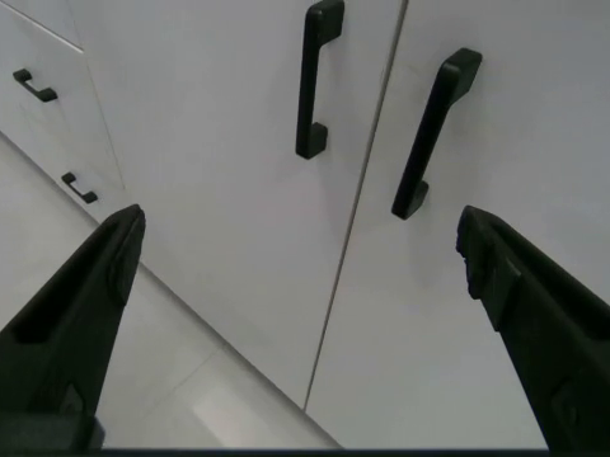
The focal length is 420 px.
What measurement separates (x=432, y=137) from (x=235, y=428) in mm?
651

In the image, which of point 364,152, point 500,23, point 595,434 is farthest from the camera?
point 364,152

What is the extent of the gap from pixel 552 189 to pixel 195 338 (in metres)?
0.721

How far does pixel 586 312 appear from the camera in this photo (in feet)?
0.283

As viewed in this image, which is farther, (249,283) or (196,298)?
(196,298)

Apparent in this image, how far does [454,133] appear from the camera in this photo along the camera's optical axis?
0.220 meters

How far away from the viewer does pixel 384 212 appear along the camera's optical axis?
0.929ft

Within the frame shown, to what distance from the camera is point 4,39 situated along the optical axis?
631 millimetres

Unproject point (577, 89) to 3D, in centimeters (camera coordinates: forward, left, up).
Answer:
(17.4, -10.9, 5.6)

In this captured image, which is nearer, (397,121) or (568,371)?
(568,371)

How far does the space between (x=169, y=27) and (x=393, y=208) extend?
0.781ft

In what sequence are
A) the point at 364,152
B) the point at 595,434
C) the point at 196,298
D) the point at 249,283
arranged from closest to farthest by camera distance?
the point at 595,434 → the point at 364,152 → the point at 249,283 → the point at 196,298

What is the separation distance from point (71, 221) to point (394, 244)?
0.932 metres

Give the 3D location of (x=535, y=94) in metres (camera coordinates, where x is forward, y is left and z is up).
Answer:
(0.185, -0.099, 0.058)

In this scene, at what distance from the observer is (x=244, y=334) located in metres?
0.608

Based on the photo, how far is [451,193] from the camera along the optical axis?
240 mm

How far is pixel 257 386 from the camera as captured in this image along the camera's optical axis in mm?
741

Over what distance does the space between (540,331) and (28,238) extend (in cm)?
111.5

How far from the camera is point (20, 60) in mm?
632

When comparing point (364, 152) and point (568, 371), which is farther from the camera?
point (364, 152)

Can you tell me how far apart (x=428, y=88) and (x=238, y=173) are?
0.207m

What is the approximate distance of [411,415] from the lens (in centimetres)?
40.7

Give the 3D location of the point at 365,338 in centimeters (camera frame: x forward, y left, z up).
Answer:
(38.6, -5.4, -10.2)
